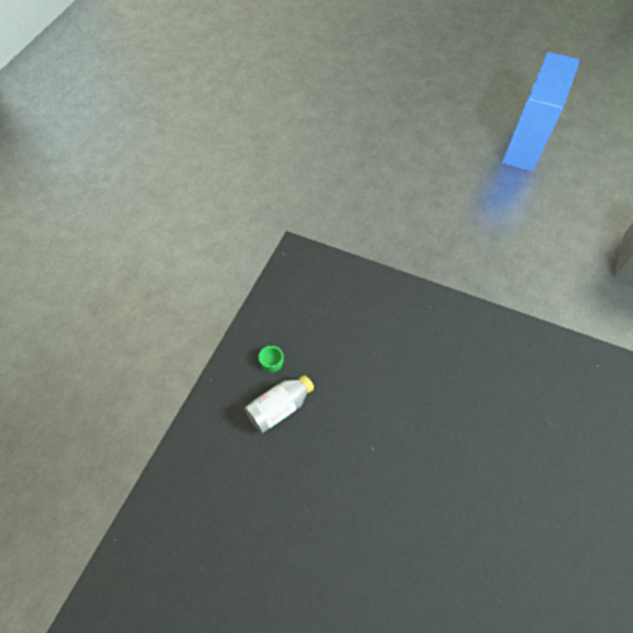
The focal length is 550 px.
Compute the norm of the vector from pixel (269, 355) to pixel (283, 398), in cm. approx. 12.0 cm
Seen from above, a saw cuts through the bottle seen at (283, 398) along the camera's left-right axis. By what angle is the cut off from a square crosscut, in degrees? approx. 50°
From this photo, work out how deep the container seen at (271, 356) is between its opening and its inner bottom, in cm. approx. 1.9 cm
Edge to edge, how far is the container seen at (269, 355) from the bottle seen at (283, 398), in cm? approx. 3.6 cm
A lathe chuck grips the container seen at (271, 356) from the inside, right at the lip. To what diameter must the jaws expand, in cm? approx. 3.9 cm
